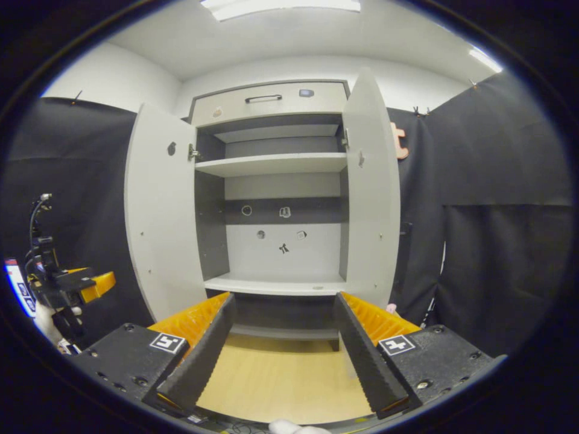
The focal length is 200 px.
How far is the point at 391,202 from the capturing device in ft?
0.809

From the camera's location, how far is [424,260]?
94.3 cm

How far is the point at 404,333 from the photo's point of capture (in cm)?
7.3

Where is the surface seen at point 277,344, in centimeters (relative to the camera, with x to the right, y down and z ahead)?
(-4.7, 59.5, 63.1)

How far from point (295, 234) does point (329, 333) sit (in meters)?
0.488

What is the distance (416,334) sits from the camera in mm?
64

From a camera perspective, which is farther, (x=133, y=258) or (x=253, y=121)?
(x=253, y=121)

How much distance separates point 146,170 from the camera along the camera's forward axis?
1.159ft

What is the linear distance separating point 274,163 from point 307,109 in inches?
8.69

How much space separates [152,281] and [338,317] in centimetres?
45.3

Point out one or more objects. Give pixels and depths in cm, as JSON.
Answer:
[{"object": "handle", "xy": [263, 98], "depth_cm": 50.3}, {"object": "shoe cabinet", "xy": [283, 163], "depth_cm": 58.4}]

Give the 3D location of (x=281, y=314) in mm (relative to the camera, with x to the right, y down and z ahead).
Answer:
(-31, 457, 705)

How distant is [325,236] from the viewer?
826 millimetres

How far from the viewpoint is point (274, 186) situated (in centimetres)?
82.8

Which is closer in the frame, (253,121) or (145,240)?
(145,240)

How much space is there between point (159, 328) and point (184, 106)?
1.773m

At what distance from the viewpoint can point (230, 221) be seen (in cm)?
85.6
